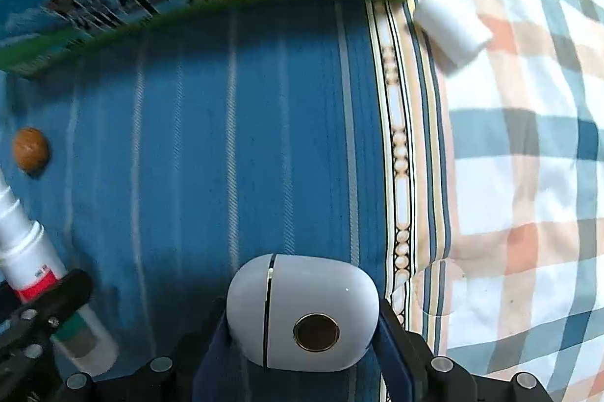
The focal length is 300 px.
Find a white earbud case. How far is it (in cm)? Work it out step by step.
Pixel: (303, 312)
Edges: (225, 306), (377, 321)
Size in pixels = sqrt((377 - 225)^2 + (321 - 306)^2) = 153 px
True size: about 5.3 cm
Distance = focal length * true size / size in pixels = 300 * 5.3 / 153 = 10.4 cm
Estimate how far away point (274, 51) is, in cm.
15.3
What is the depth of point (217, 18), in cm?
15.2
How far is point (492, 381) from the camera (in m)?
0.068
